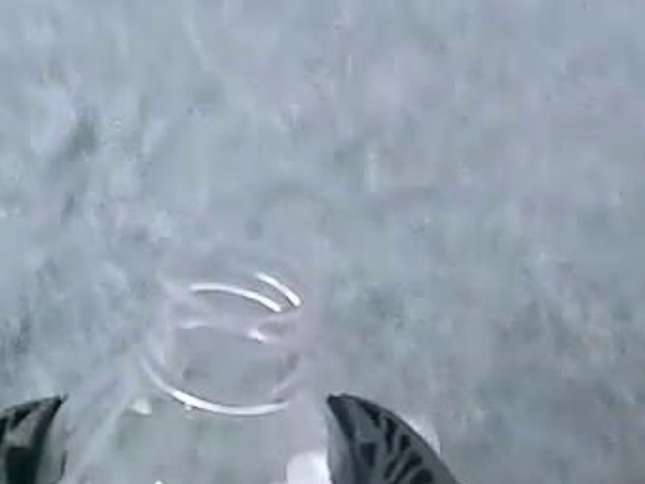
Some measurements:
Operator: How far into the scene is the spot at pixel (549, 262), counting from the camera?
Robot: 32.0cm.
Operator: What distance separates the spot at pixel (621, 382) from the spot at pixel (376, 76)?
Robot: 14.4cm.
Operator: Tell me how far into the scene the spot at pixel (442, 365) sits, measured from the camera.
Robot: 28.7cm.
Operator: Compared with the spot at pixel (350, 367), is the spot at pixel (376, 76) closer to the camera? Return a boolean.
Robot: False
